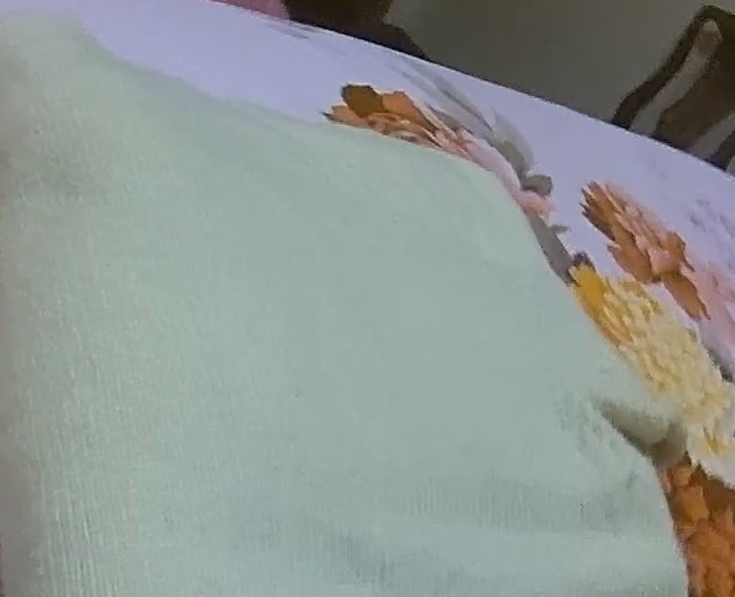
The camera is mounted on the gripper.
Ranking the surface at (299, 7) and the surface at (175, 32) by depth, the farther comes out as the surface at (299, 7).
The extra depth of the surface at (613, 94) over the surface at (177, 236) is 97 in.
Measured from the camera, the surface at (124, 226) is 7 in away.
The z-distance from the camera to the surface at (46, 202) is 7 in.
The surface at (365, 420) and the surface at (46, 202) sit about 3 in from each other.
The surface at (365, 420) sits 7 in from the camera.
